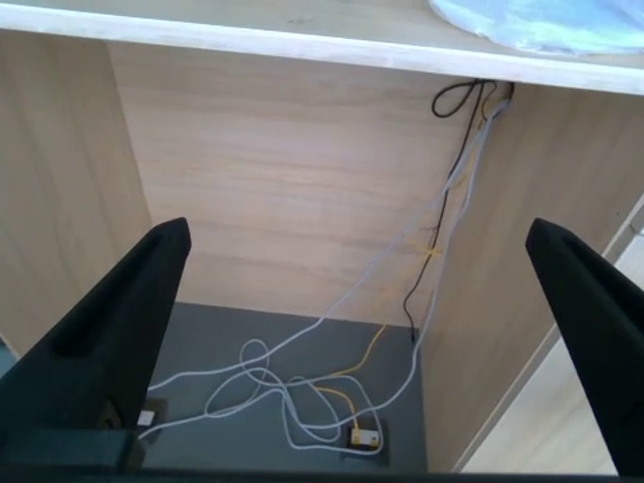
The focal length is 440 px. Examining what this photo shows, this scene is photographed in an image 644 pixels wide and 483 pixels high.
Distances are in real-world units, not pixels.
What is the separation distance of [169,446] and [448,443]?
65.3cm

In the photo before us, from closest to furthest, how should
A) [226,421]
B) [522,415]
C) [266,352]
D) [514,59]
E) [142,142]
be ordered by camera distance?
1. [514,59]
2. [522,415]
3. [142,142]
4. [226,421]
5. [266,352]

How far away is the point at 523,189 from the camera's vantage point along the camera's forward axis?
0.700 meters

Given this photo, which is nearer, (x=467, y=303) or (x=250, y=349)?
(x=467, y=303)

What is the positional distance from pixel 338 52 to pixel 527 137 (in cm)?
48.6

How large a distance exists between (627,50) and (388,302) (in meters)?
0.973

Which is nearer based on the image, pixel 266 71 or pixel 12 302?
pixel 12 302

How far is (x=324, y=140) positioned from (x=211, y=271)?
529mm

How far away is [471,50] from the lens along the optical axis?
32.7 centimetres

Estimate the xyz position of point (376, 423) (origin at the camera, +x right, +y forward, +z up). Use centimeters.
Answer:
(13.7, 112.4, -46.3)

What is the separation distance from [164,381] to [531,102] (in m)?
1.067

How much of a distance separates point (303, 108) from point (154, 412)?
2.725 feet

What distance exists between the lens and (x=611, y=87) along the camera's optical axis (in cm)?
33.1

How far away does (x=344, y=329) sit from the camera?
4.282ft

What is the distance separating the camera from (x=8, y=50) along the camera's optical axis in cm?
64.3

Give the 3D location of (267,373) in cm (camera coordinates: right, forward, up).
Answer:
(-14.7, 120.0, -35.8)

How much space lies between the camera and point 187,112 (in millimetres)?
943

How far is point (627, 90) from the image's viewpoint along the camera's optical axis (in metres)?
0.331

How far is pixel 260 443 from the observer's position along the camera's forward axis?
1083mm

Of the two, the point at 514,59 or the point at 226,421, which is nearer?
the point at 514,59

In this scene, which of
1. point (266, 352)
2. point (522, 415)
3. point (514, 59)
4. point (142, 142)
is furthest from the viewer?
point (266, 352)

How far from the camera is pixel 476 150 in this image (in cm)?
91.3

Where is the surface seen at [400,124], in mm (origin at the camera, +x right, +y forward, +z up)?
(160, 917, 239)
